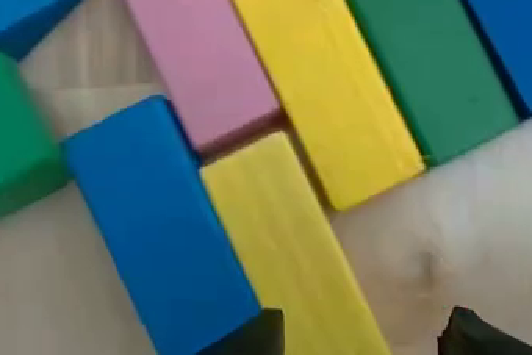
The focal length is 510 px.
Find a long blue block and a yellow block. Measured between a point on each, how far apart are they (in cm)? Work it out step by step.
Long blue block: pixel (132, 160), depth ~ 13.0 cm
Yellow block: pixel (280, 235), depth ~ 12.7 cm
Gap in the image plane ~ 4.3 cm
Depth gap = 13.0 - 12.7 = 0.3 cm
Total distance = sqrt(gap in the image plane**2 + depth gap**2) = sqrt(4.3**2 + 0.3**2) = 4.3 cm
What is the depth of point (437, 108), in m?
0.124
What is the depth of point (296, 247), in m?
0.126
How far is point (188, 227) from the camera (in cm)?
13.0
